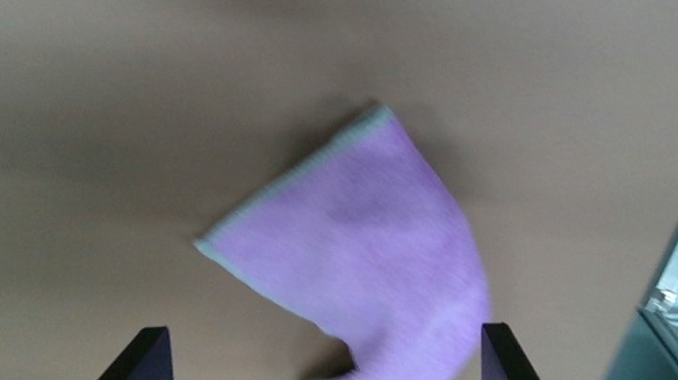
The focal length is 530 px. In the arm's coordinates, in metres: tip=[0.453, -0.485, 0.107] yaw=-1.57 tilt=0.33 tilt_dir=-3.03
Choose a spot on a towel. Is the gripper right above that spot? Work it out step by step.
Towel: pixel (355, 240)
Spot straight below the gripper: (329, 167)
Error right in the picture: about 0.011 m
Error up in the picture: about -0.040 m
Picture right, in the arm's axes = (cos(yaw), sin(yaw)) = (cos(-1.57), sin(-1.57)) = (0.001, -1.000)
Picture up, in the arm's axes = (-sin(yaw), cos(yaw)) = (1.000, 0.001)
Move = error right * picture right + error up * picture up = 0.011 * (0.001, -1.000) + (-0.040) * (1.000, 0.001) = (-0.040, -0.011) m
Target = tip + move = (0.453, -0.485) + (-0.040, -0.011) = (0.413, -0.496) m
Distance to move = sqrt((-0.040)^2 + (-0.011)^2) = 0.041 m
Lined up (within 0.02 m)? 0.041 >= 0.02, so no
